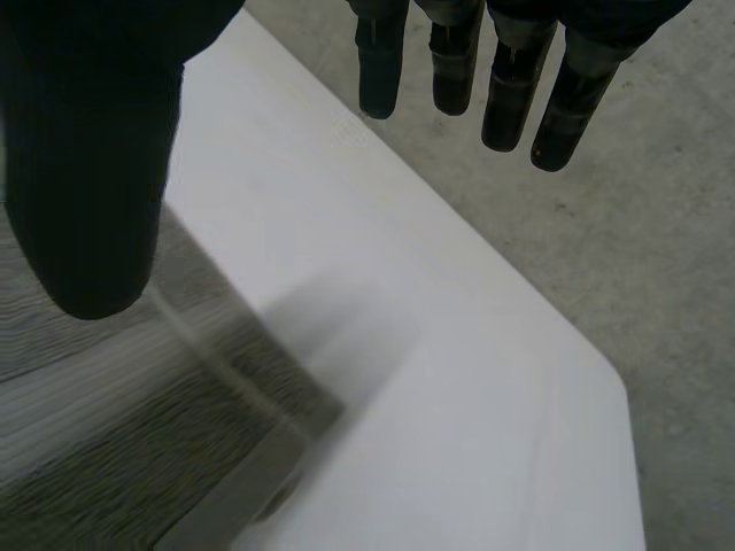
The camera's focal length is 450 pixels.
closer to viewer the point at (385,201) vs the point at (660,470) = point at (385,201)
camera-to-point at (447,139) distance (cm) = 65
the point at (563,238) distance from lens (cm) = 63
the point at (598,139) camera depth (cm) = 57
